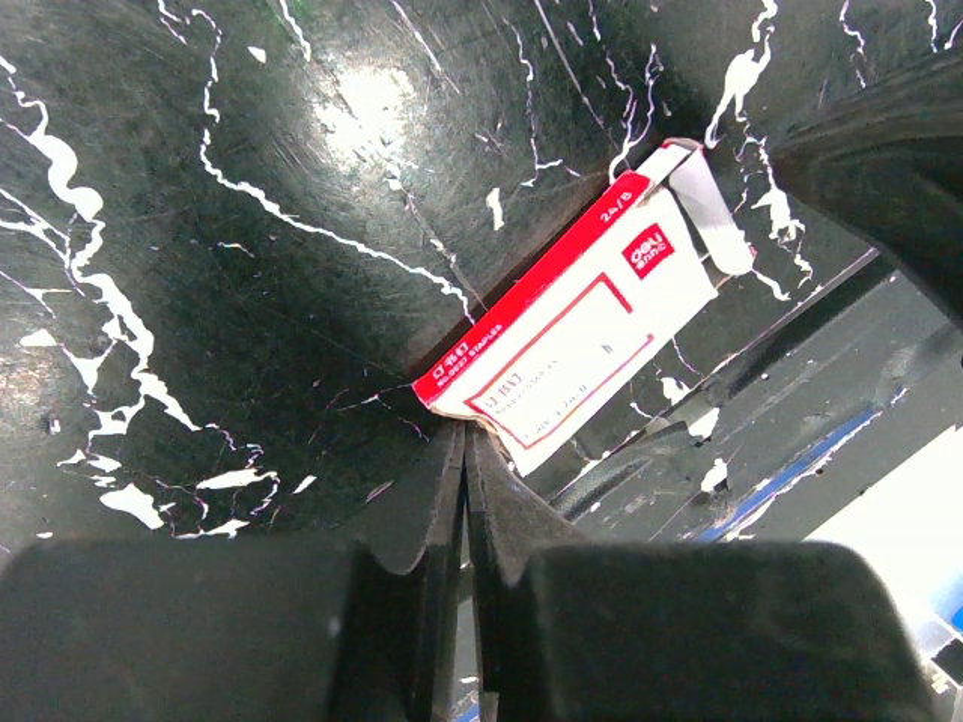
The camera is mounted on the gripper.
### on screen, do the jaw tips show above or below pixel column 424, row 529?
above

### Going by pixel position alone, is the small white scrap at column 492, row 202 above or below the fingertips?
above

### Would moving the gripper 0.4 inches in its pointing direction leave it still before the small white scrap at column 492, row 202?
yes

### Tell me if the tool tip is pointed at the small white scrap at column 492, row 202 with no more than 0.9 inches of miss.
no

